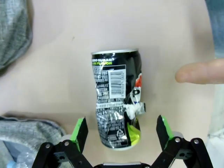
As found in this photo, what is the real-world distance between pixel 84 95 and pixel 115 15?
11.3 centimetres

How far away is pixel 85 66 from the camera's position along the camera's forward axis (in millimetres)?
159

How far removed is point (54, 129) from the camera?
167mm

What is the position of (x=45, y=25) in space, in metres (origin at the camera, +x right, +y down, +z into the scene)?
(-0.096, -0.088, 0.149)

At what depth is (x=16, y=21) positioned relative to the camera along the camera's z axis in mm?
113

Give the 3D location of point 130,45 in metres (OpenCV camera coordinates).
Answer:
(0.022, -0.052, 0.152)

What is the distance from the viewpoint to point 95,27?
0.15 metres

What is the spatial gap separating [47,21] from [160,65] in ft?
0.55

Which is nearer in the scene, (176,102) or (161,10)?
(161,10)

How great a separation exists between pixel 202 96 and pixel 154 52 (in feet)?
0.34

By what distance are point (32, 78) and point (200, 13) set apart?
0.897 ft

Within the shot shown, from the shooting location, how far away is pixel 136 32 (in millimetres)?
148

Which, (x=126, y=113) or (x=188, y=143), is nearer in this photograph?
(x=188, y=143)

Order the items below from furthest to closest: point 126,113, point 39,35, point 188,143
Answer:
point 39,35 → point 126,113 → point 188,143

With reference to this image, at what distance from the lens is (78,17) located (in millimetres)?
147

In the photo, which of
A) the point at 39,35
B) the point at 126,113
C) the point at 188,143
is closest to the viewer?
the point at 188,143

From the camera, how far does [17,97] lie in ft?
0.57

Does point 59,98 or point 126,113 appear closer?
point 126,113

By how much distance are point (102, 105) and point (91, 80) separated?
0.05 meters

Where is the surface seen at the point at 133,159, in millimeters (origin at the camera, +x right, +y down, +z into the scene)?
(34, 119, 186)

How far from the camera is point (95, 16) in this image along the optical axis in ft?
0.48

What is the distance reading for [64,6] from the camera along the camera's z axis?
0.470 feet

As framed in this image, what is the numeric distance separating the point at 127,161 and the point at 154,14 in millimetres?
225
